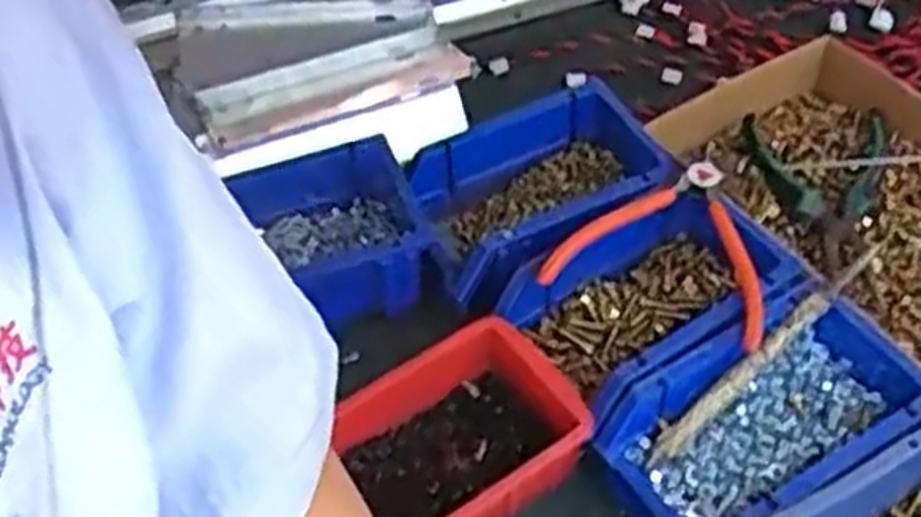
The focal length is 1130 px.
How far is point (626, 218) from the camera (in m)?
0.655
